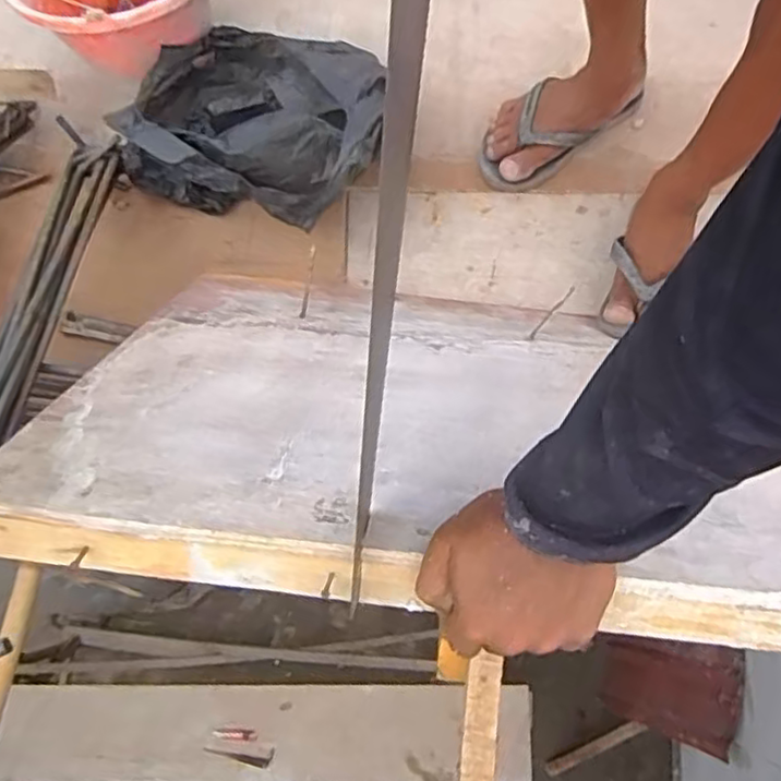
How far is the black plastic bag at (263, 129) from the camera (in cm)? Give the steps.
Opposite edges: (105, 120), (382, 120)
Actual span ≈ 33.9 cm
Span in pixels = 382 - 105 = 277 px
Focal length ≈ 710 px
Depth = focal length × actual span / span in pixels = 710 × 33.9 / 277 = 86.9 cm
